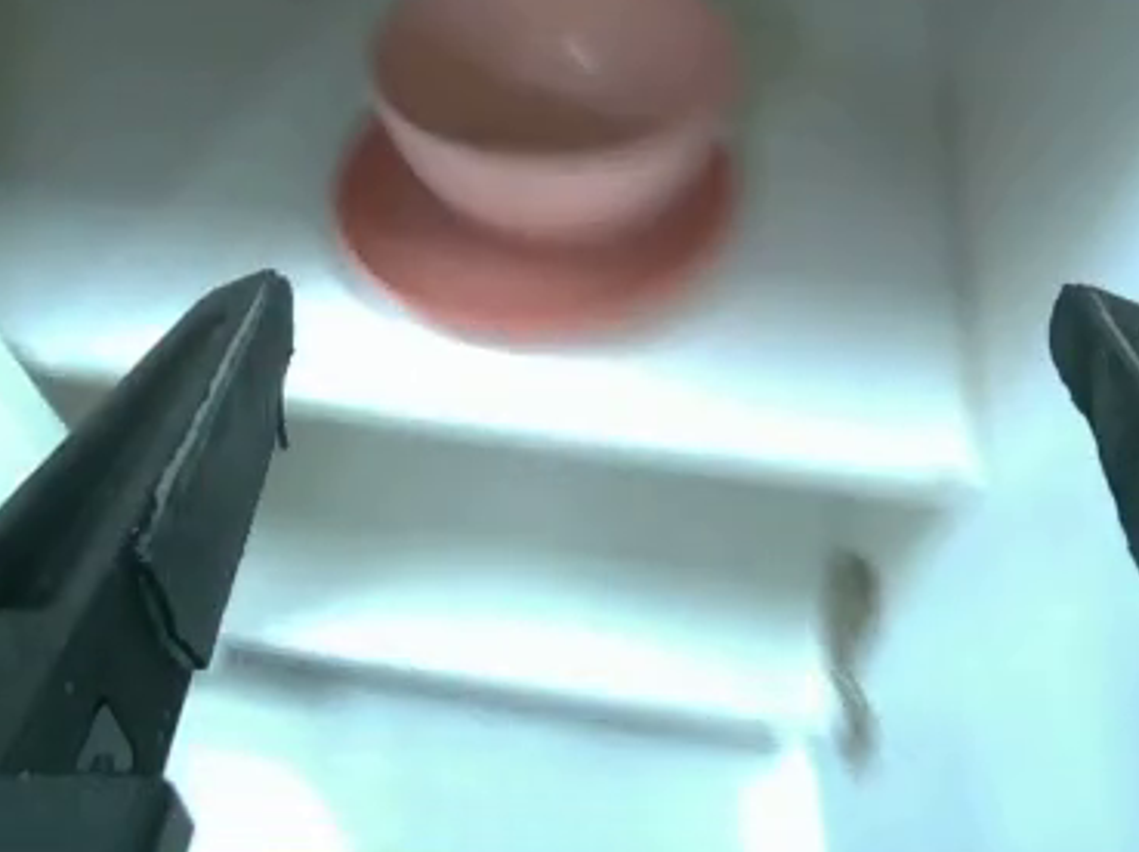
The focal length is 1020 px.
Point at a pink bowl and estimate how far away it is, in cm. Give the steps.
Location: (557, 75)
Endpoints: (378, 95), (730, 95)
Apparent size = 730 - 378 = 352 px
True size ≈ 13.7 cm
Distance from the camera = focal length × true size / apparent size = 1020 × 13.7 / 352 = 39.7 cm
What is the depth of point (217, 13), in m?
0.533
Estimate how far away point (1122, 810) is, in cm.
26.7
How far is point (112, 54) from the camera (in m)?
0.509
